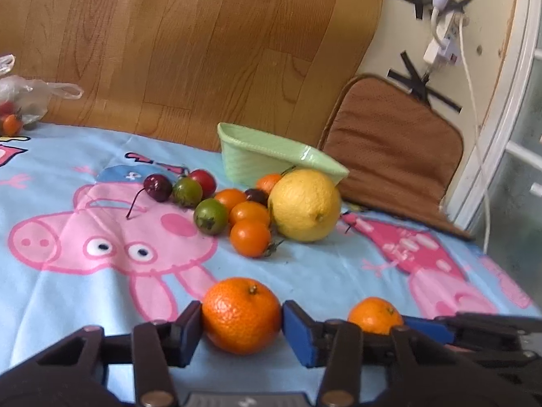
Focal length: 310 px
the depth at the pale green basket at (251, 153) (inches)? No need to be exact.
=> It's 14 in away.
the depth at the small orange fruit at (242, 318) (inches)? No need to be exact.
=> It's 5 in away.
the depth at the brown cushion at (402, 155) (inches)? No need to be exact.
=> It's 23 in away.
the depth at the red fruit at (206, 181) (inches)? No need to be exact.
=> It's 12 in away.
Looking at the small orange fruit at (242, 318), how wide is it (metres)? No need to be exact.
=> Just about 0.04 m.
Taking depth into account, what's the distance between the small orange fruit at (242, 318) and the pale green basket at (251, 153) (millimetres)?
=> Just about 248 mm.
